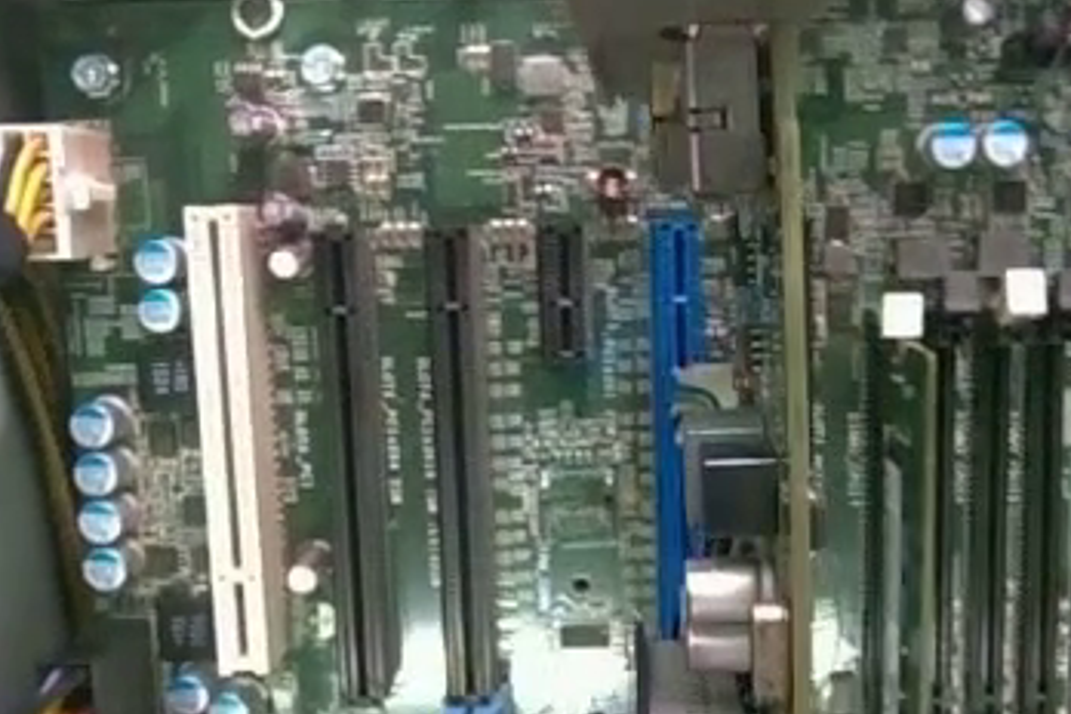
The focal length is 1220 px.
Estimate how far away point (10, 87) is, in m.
0.219
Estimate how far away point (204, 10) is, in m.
0.220
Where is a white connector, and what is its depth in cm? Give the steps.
Location: (66, 220)
Edges: (52, 124), (52, 260)
Apparent span = 260 − 124 = 136 px
True span ≈ 2.3 cm
Distance from the camera = focal length × true span / apparent span = 1220 × 2.3 / 136 = 20.6 cm
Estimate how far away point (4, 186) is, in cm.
19.4
